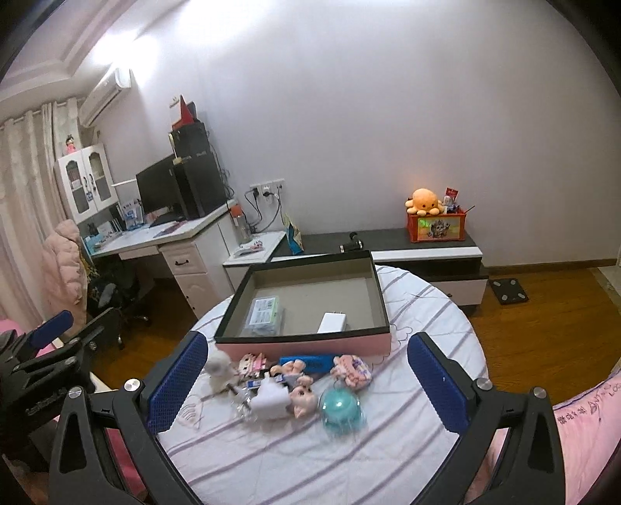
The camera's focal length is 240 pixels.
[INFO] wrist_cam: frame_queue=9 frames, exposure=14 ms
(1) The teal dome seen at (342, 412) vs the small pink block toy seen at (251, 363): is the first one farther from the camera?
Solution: No.
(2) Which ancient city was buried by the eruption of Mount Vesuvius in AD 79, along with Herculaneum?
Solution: Pompeii was buried by that eruption along with Herculaneum.
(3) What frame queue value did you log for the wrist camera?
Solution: The logged frame queue value is 9 frames.
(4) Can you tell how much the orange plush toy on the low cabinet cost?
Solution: No, I can't tell the plush toy's price from a photo.
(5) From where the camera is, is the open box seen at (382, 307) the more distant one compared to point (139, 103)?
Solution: No.
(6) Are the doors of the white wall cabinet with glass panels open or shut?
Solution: The cabinet's glass-panelled doors are shut.
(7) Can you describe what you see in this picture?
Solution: I see a room with a round table holding a large box and a group of small toys, black gripper fingers with blue pads in front, and a desk with a monitor and a low cabinet along the wall behind.
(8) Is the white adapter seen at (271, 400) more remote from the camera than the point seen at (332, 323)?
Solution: No.
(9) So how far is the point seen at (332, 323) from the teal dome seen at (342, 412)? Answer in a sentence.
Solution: The point seen at (332, 323) and the teal dome seen at (342, 412) sit about 159 mm from each other.
